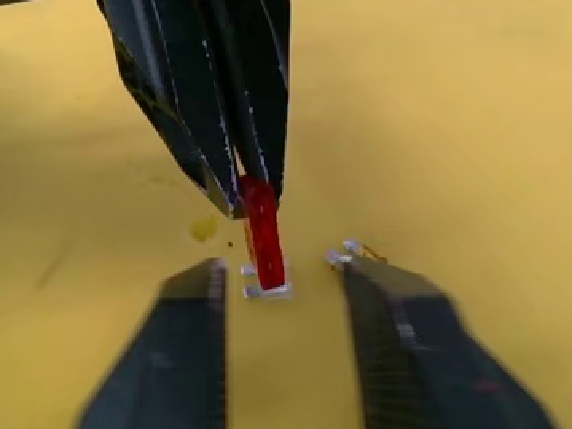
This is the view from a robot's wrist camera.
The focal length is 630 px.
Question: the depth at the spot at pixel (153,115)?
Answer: about 119 millimeters

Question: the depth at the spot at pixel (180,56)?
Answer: about 113 millimeters

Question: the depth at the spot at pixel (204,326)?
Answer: about 75 millimeters

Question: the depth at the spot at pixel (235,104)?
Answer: about 113 millimeters

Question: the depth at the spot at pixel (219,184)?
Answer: about 104 millimeters

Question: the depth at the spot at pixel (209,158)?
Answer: about 105 millimeters

